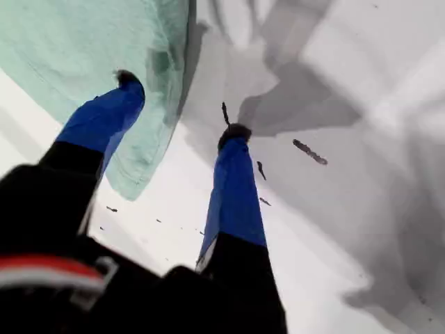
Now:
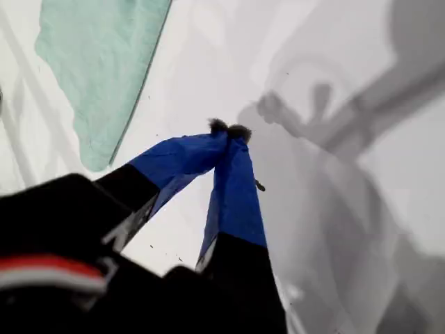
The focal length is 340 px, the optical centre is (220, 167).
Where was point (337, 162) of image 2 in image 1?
[440, 130]
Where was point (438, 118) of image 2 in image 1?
out of view
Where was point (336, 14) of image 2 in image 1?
out of view
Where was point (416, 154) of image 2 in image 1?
out of view
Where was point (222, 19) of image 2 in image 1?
out of view
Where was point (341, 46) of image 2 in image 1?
out of view
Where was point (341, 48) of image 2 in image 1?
out of view
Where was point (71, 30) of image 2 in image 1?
out of view
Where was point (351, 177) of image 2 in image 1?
out of view
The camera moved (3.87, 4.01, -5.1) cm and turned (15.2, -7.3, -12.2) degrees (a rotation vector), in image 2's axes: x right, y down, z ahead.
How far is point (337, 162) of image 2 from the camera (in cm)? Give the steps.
In image 1: (440, 130)
Lens distortion: small
Without the rotation = (440, 130) rotated by (-15.2, 7.3, 12.2) degrees = (507, 280)
Disparity in x = 507 − 337 = 170 px
Pixels from centre = 507 − 220 = 287 px
Depth = (focal length × move right − pixels from centre × move ahead) ÷ disparity = (340 × 3.87 − 287 × (-5.1)) ÷ 170 = (1315.8 − (-1463.7)) ÷ 170 = 2779.5 ÷ 170 = 16.4 cm
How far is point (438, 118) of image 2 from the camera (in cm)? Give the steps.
In image 1: out of view, so can't triangulate
Depth ≈ 13.4 cm
